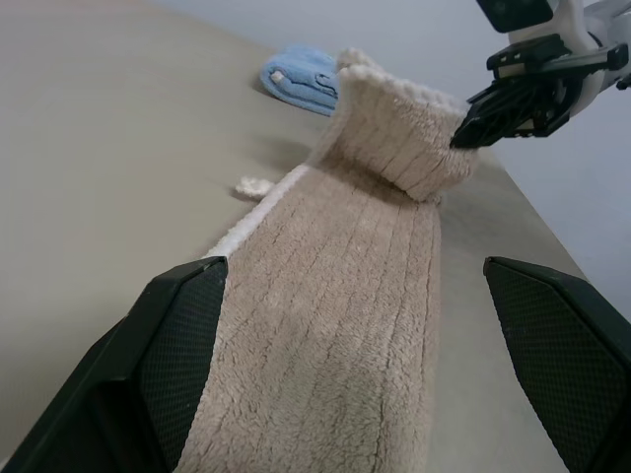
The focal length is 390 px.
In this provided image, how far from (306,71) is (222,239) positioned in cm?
29.7

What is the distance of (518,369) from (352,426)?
5.7cm

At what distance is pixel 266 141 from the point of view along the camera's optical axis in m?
0.30

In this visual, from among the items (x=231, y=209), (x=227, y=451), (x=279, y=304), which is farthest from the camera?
(x=231, y=209)

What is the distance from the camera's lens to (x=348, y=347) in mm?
147

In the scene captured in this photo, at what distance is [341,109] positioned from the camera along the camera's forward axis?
25.2 centimetres

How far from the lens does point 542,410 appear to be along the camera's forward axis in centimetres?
7.7

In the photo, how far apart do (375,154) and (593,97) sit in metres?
0.15

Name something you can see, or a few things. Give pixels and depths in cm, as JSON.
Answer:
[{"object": "cloth", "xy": [335, 324], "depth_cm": 15.4}]

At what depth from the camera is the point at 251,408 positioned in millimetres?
115

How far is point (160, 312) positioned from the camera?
0.222 feet

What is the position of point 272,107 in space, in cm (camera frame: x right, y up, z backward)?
(-4.6, 13.4, -39.6)

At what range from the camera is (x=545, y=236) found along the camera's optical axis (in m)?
0.35

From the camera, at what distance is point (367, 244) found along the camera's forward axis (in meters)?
0.21

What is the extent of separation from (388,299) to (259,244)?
65 millimetres

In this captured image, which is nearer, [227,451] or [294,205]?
[227,451]

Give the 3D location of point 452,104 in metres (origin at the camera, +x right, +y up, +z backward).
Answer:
(0.088, 0.087, -0.250)

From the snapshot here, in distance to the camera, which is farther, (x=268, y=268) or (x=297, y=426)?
(x=268, y=268)
